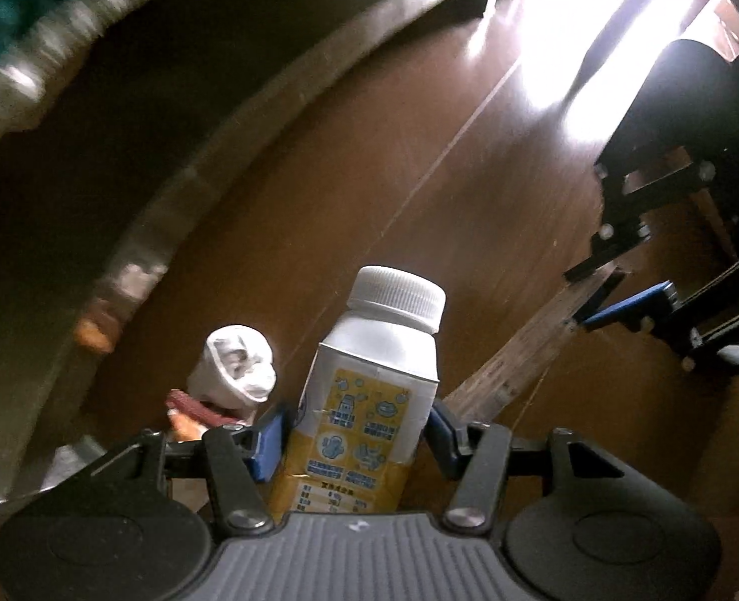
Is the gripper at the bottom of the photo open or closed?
Open, around the bottle
What is the distance between the camera and point (331, 429)? Give it in centimetres. Round it. Leave out the unit.
10
Quick one: point (483, 503) or point (485, 432), which is farther out from the camera?
point (485, 432)
Estimate the camera's range to the wooden floor located at (412, 150). Give it in centimetres. Round it. Leave out the unit.
26
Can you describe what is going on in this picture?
A gripper at the bottom of the view has its fingers on either side of a white bottle with a yellow label, over a brown wooden surface. A crumpled white item lies to the left, and a second black gripper with a blue-tipped finger is at the right by a strip of wood. Bright light reflects off the surface near the top right.
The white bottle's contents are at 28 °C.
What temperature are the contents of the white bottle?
The contents of the white bottle are at 28 °C.
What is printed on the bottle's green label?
The label is yellow, not green, and it has small pictures and text printed on it.
Distance of the white-capped bottle located at (377, 386) from the lens? Give it in centimetres. Round it. Leave out the unit.
10
